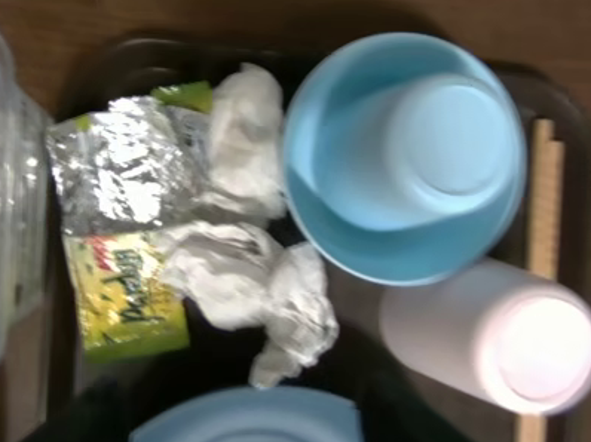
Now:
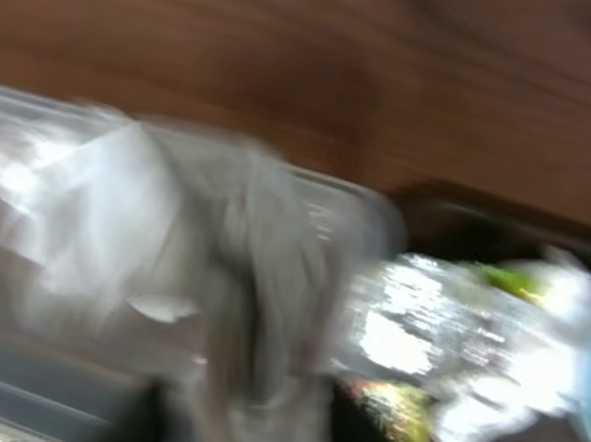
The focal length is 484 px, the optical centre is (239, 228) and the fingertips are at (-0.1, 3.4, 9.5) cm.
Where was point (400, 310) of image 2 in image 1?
[127, 162]
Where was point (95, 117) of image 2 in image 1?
out of view
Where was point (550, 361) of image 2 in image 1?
[254, 164]
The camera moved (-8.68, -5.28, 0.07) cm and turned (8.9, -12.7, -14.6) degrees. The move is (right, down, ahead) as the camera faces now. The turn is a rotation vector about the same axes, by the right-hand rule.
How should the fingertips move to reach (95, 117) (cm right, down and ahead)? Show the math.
Match in image 1: out of view, so can't triangulate
Estimated depth ≈ 30.9 cm
Right of the camera = (x - centre x) · depth / focal length = (95 - 239) · 30.9 / 484 = -9.2 cm
Down from the camera = (y - centre y) · depth / focal length = (117 - 228) · 30.9 / 484 = -7.1 cm
From the fingertips = (right, down, depth) - fingertips = (-9.2, -7.1, 30.9) - (-0.1, 3.4, 9.5) = (-9.1, -10.5, 21.4) cm
Would closing now pinch that exact spot? no
